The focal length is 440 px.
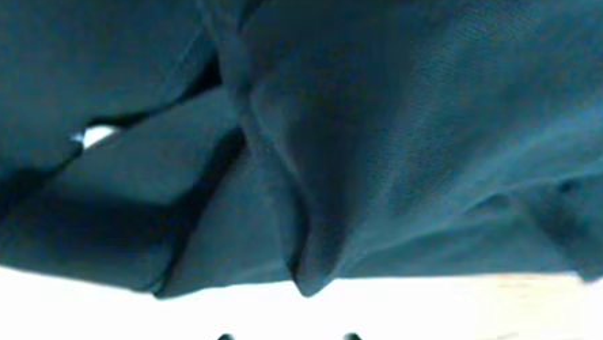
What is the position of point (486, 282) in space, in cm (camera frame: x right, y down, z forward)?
(10.4, 6.3, 24.8)

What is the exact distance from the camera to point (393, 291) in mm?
239

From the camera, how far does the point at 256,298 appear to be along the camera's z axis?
0.22 meters

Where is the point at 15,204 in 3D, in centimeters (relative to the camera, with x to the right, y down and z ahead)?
(-10.8, 1.3, 16.1)

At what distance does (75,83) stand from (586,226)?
0.640 feet

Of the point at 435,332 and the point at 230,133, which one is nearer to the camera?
the point at 230,133

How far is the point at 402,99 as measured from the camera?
0.11m

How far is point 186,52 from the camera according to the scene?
0.460 ft

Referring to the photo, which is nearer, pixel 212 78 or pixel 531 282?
pixel 212 78

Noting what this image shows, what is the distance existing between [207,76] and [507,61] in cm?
8.8

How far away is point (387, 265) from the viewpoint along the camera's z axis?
8.29 inches

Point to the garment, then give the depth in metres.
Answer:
(390,104), 0.107 metres

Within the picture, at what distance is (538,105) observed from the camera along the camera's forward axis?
121mm

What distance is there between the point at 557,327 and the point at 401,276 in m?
0.14

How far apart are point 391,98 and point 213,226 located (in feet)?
0.31

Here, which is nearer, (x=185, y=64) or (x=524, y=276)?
(x=185, y=64)

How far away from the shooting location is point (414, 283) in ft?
0.78

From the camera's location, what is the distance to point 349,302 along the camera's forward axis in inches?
9.39
